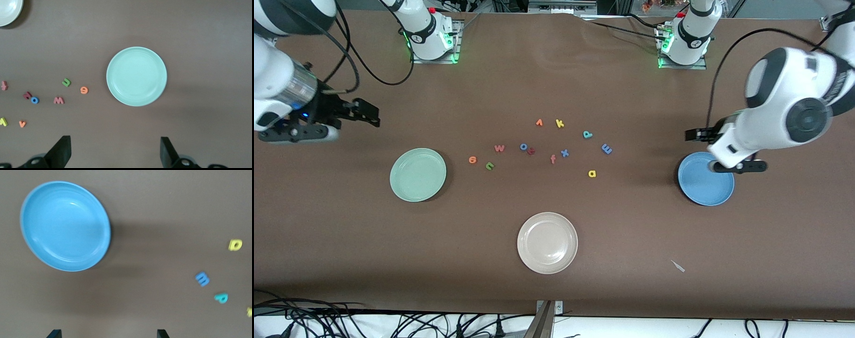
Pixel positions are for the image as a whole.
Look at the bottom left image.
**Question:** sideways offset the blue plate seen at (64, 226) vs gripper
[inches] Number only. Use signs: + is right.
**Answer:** -4.7

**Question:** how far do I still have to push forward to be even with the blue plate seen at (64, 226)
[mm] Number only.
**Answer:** 222

